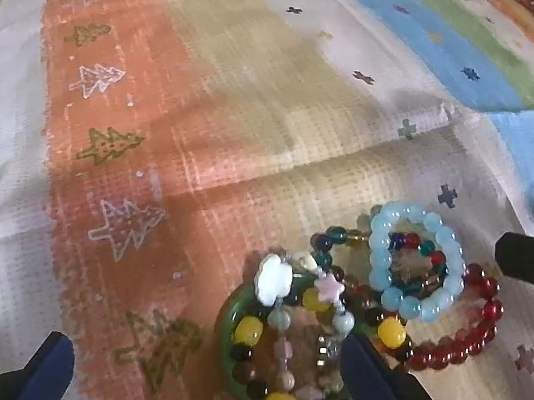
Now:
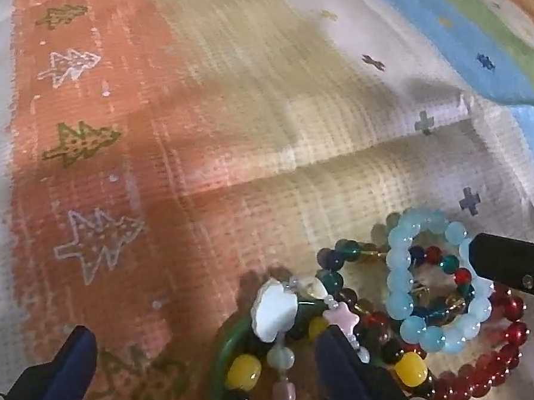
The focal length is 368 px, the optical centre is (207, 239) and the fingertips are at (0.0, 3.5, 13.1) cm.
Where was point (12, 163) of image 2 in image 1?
[48, 161]
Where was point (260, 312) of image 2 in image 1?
[261, 280]
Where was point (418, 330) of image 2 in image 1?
[396, 299]
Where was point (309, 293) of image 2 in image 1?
[302, 265]
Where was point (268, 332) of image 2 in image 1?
[268, 298]
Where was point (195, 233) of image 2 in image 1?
[208, 219]
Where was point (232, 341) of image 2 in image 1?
[238, 305]
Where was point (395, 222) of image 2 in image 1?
[377, 212]
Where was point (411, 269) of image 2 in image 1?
[391, 251]
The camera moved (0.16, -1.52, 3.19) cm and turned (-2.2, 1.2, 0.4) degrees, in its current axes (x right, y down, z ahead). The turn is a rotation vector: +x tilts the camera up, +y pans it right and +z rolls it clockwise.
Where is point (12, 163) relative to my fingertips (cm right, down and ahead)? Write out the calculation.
Same point in image 1: (48, 161)
Lens distortion: too large to triangulate
Depth ≈ 17.6 cm
Right of the camera ≈ -10.6 cm
Down from the camera ≈ -4.1 cm
Offset = (right, down, depth) − fingertips = (-10.6, -4.1, 17.6) − (0.0, 3.5, 13.1) = (-10.6, -7.6, 4.5) cm
If I closed now, would that point be between the fingertips? no
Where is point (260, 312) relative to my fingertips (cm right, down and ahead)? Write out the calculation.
Same point in image 1: (261, 280)
Lens distortion: small
With the camera's turn undone = (261, 280) rotated by (2.2, -1.2, -0.4) degrees = (253, 265)
Parallax in y = 265 − 312 = -47 px
Pixels from centre = 265 − 239 = 26 px
Depth = (focal length × move down − pixels from centre × move ahead) ÷ parallax = (368 × (-1.52) − 26 × 3.19) ÷ (-47) = (-559.36 − 82.94) ÷ (-47) = -642.3 ÷ (-47) = 13.7 cm
Right of the camera = (x − centre x) × depth ÷ focal length = (260 − 207) × 13.7 ÷ 368 = 2.0 cm
Down from the camera = (y − centre y) × depth ÷ focal length = (312 − 239) × 13.7 ÷ 368 = 2.7 cm
Offset = (right, down, depth) − fingertips = (2.0, 2.7, 13.7) − (0.0, 3.5, 13.1) = (2.0, -0.8, 0.6) cm
If I closed now, would that point be between the fingertips? maybe
